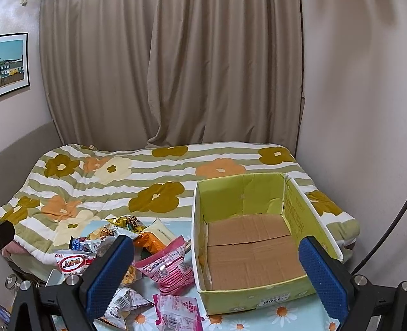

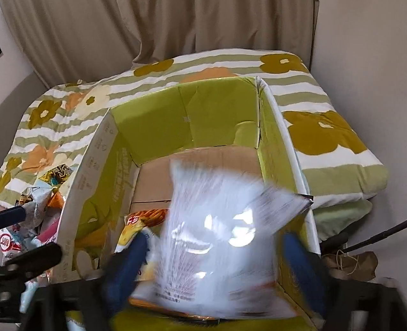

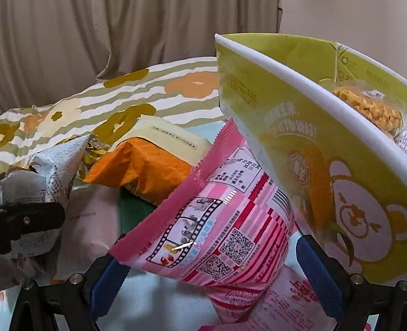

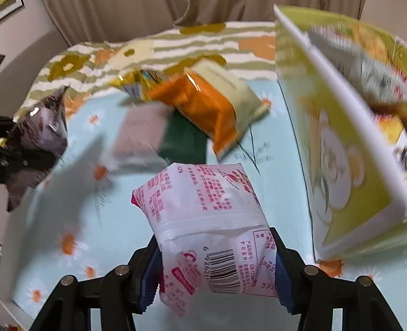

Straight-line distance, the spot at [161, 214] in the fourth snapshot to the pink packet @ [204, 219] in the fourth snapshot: 1 inch.
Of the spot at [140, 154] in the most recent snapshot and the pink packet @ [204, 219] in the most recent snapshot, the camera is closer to the pink packet @ [204, 219] in the most recent snapshot.
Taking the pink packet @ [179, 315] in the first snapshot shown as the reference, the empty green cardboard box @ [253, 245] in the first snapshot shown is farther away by 6 inches.
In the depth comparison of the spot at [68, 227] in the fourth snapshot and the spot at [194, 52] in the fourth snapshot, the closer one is the spot at [68, 227] in the fourth snapshot.
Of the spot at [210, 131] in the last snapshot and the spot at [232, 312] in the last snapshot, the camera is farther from the spot at [210, 131] in the last snapshot.
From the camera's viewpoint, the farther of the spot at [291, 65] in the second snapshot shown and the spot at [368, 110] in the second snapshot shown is the spot at [291, 65] in the second snapshot shown.
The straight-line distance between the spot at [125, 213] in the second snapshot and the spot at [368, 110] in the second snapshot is 35 inches.
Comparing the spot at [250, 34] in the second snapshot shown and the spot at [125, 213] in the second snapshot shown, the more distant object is the spot at [250, 34] in the second snapshot shown.
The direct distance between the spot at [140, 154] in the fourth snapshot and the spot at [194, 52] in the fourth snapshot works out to 29 inches.
